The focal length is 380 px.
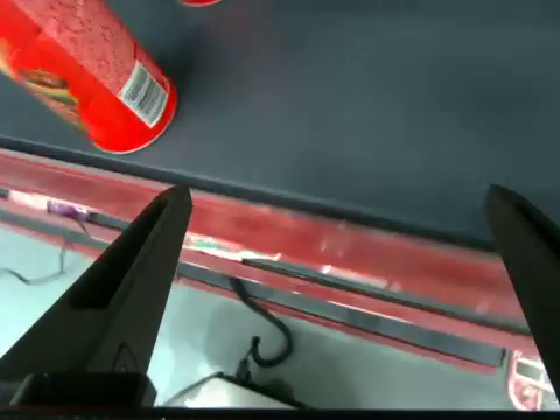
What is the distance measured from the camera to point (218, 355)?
1.113 metres

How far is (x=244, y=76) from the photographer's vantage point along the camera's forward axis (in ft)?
0.807

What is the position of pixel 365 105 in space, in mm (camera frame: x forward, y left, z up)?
(212, -48, 58)

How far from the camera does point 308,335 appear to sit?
1051mm

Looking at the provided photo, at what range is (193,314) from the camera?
3.819ft

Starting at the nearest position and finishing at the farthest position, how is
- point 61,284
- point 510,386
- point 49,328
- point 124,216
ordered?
point 49,328 → point 124,216 → point 510,386 → point 61,284

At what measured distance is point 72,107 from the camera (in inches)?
8.24

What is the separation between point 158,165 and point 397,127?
0.464 ft

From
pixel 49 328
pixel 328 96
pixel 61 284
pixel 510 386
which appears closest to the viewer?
pixel 49 328

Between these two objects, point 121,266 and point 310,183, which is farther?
point 310,183

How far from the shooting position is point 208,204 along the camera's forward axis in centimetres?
22.5

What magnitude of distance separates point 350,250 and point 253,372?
97.3 centimetres

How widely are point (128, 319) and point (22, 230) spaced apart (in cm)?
156.1

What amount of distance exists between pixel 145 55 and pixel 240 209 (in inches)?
4.21

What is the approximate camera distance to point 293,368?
3.418 ft

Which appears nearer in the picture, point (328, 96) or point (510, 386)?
point (328, 96)

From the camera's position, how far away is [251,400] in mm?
897

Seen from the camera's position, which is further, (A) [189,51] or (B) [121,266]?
(A) [189,51]

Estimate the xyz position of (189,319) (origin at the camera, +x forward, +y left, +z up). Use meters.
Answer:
(1.164, 0.266, -0.326)

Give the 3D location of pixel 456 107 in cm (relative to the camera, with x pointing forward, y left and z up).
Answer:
(19.6, -9.3, 5.4)

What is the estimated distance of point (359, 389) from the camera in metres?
0.980

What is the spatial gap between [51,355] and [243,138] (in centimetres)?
17.4

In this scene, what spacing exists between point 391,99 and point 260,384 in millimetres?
1008
